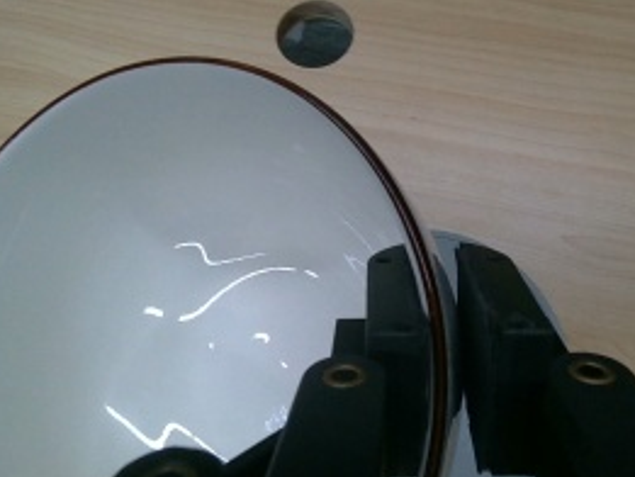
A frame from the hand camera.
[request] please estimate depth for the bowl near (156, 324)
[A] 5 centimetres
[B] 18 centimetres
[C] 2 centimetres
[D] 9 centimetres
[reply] [B] 18 centimetres
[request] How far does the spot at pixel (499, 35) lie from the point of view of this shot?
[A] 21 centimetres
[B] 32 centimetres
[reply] [B] 32 centimetres
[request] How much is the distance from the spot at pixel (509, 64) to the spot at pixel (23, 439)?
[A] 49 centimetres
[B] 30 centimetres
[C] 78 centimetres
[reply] [B] 30 centimetres
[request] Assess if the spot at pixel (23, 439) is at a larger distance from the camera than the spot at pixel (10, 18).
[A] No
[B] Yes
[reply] [A] No
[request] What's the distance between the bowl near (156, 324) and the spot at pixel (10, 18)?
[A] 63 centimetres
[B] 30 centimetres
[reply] [B] 30 centimetres
